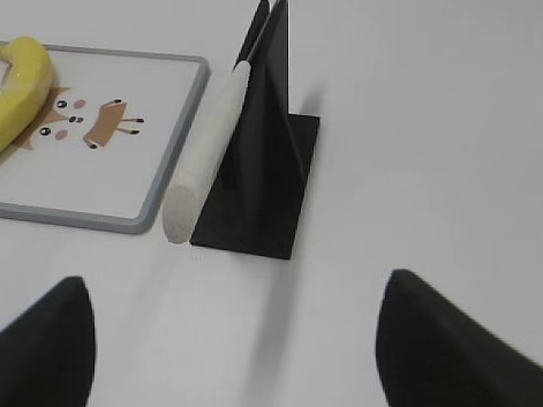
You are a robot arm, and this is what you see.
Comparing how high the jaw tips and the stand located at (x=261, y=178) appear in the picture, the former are lower.
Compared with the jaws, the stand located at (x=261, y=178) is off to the right.
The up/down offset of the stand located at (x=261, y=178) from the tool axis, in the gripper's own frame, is 8.2 cm down.
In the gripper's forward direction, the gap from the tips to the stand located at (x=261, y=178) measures 28.4 cm.
